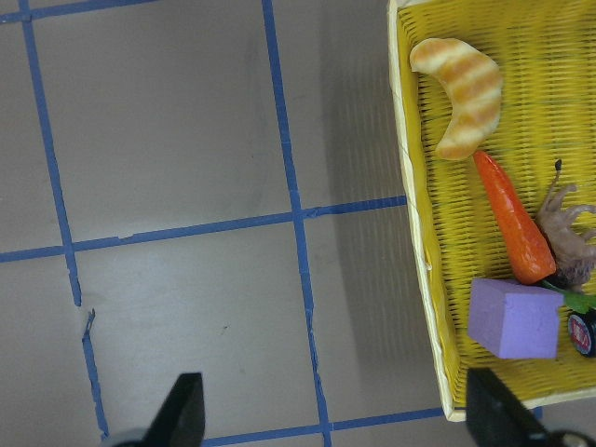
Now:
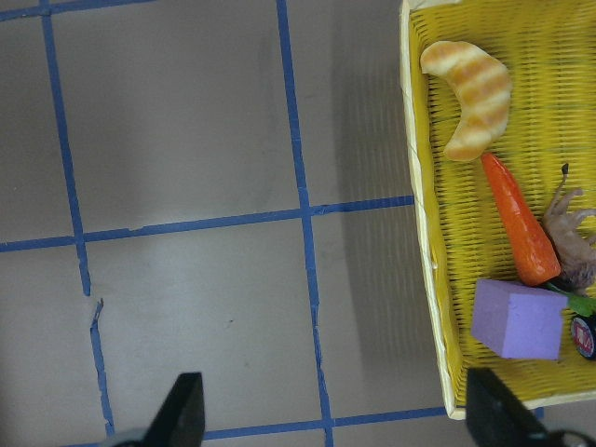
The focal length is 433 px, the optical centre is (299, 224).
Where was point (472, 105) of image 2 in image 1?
[463, 103]
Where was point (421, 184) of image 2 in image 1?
[413, 184]
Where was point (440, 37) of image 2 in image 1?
[430, 34]
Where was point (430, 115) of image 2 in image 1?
[421, 114]
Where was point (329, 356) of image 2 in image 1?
[325, 360]
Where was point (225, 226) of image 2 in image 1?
[216, 232]
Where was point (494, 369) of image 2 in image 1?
[492, 369]
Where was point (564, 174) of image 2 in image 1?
[558, 170]
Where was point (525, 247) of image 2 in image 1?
[520, 245]
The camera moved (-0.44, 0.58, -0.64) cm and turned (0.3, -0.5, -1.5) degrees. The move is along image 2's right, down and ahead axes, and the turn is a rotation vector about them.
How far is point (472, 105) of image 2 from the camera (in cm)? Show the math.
In image 1: (463, 103)
Lens distortion: small
Without the rotation = (463, 103) rotated by (-0.3, 0.5, 1.5) degrees = (470, 109)
Shift in y = 109 - 105 = 4 px, too small to triangulate
Depth by eye ≈ 40.6 cm
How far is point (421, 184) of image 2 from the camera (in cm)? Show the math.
In image 1: (413, 184)
Lens distortion: small
Without the rotation = (413, 184) rotated by (-0.3, 0.5, 1.5) degrees = (418, 189)
Shift in y = 189 - 184 = 5 px, too small to triangulate
Depth by eye ≈ 38.3 cm
